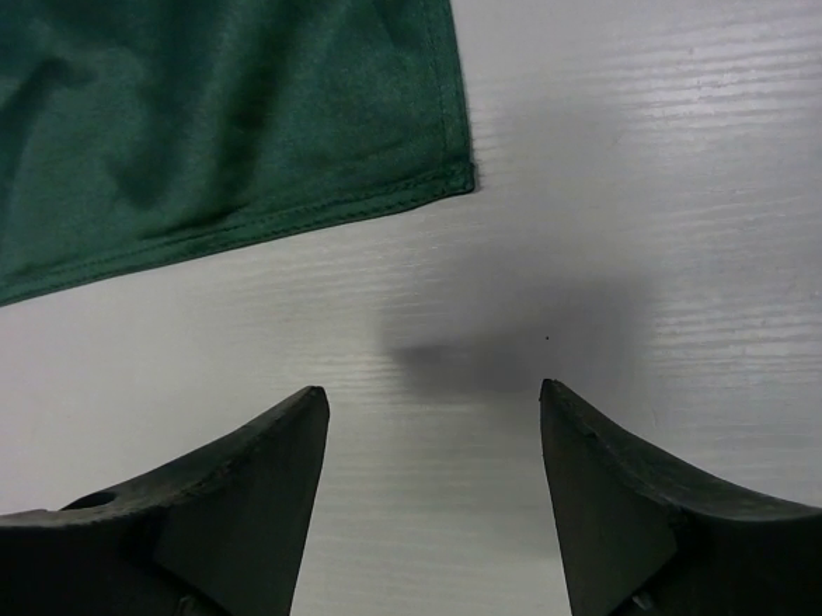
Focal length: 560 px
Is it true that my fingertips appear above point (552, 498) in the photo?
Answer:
Yes.
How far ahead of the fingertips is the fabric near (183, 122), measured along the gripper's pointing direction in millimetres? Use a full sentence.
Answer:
Along the tool axis, the fabric sits beyond the tool tip by 68 mm.
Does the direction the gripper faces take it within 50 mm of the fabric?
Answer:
no
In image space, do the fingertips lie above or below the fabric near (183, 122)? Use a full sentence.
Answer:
The fingertips appear below the fabric near (183, 122) in the photo.
